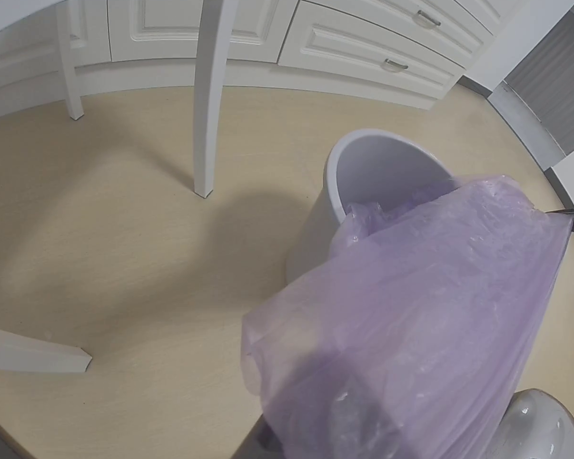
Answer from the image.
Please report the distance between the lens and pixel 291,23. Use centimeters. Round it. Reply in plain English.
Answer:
From the lens, pixel 291,23 is about 49 cm away.
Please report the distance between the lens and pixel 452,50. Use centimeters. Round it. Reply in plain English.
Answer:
From the lens, pixel 452,50 is about 64 cm away.
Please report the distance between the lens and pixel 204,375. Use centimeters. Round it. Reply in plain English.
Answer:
From the lens, pixel 204,375 is about 31 cm away.
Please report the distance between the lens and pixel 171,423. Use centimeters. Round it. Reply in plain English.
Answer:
From the lens, pixel 171,423 is about 27 cm away.
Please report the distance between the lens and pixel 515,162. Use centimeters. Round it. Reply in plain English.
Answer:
From the lens, pixel 515,162 is about 118 cm away.
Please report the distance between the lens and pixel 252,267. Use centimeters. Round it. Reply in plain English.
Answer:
From the lens, pixel 252,267 is about 40 cm away.
